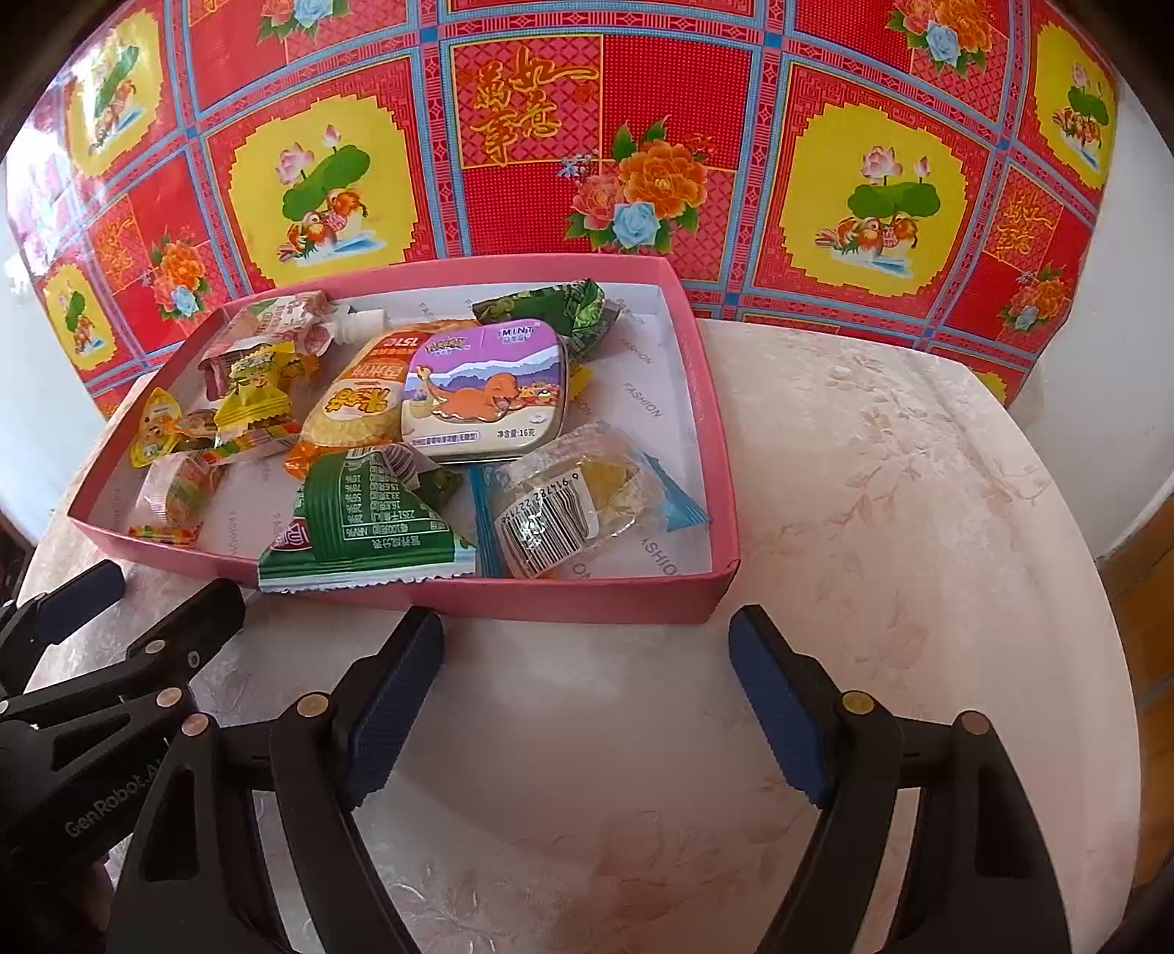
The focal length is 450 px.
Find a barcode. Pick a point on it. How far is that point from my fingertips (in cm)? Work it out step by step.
Where the fingertips would meet: at (592, 616), depth: about 12.9 cm
Barcode: at (565, 505), depth: about 12.5 cm
Ahead = object depth - fingertip depth = 12.5 - 12.9 = -0.4 cm
Right of the fingertips: about -0.8 cm
Down from the fingertips: about -3.3 cm
Total distance = sqrt(ahead^2 + right^2 + down^2) = sqrt((-0.4)^2 + (-0.8)^2 + (-3.3)^2) = 3.4 cm
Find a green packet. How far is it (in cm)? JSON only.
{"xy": [366, 514], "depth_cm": 9.2}
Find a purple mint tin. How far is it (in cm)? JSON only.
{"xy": [487, 392], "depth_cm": 14.1}
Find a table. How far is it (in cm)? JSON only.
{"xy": [880, 514], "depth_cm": 14.0}
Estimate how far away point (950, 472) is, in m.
0.150
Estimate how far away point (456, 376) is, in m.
0.144
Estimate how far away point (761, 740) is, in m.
0.099
